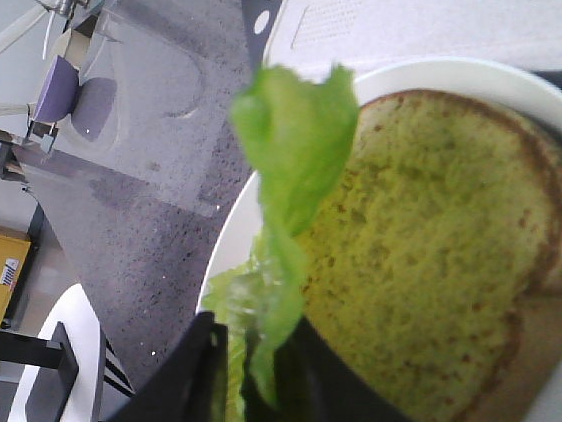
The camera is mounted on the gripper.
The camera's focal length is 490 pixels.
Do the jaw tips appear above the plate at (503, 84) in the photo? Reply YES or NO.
NO.
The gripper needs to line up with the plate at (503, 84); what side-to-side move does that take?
69 mm right.
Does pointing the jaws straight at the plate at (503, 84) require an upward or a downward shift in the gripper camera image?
Up.
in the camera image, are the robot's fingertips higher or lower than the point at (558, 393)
Higher.
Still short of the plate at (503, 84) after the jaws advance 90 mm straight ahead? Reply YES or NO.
NO.
